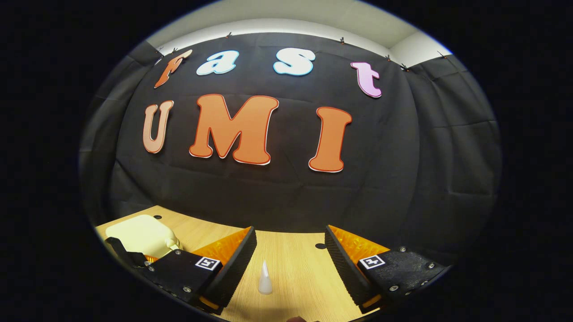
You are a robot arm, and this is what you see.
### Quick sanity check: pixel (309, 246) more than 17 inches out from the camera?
Yes.

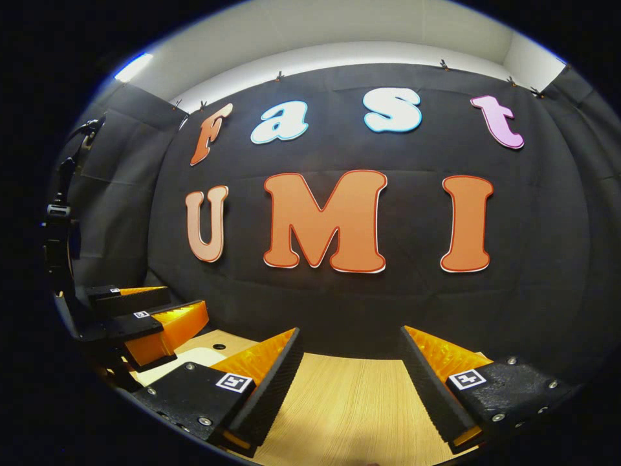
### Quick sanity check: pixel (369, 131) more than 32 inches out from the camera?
No.

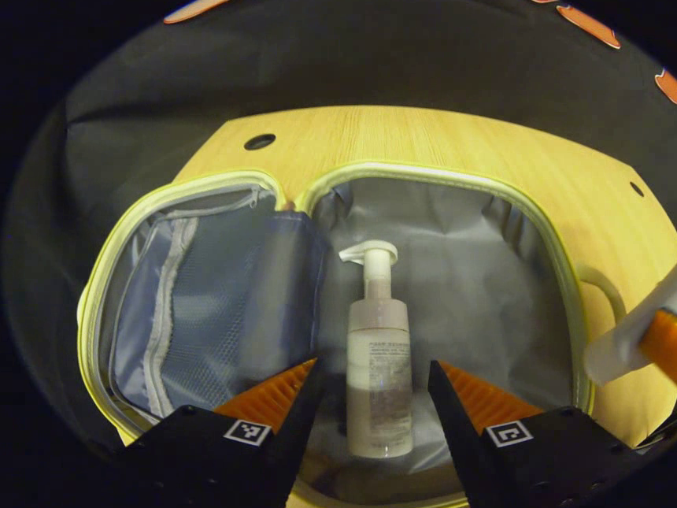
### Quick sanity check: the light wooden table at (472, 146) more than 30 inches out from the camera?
No.

